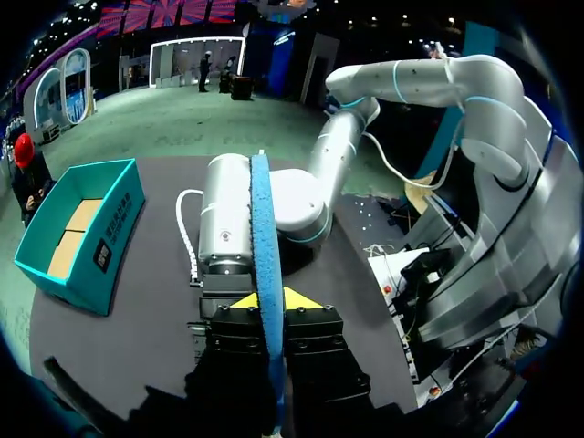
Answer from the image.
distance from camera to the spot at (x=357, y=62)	13.9 feet
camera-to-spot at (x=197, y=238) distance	1.4 feet
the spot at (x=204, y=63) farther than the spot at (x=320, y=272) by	11.7 feet
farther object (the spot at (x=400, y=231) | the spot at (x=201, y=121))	the spot at (x=201, y=121)
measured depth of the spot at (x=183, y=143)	7.6 feet
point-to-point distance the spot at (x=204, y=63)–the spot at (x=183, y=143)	13.3 feet
